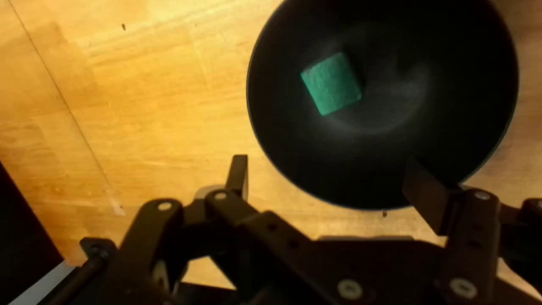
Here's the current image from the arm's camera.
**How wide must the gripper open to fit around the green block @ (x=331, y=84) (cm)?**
approximately 4.4 cm

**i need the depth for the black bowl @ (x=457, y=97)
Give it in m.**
approximately 0.235 m

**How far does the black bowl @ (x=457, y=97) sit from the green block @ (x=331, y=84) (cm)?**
approximately 9.5 cm

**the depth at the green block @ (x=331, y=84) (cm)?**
approximately 26.5 cm

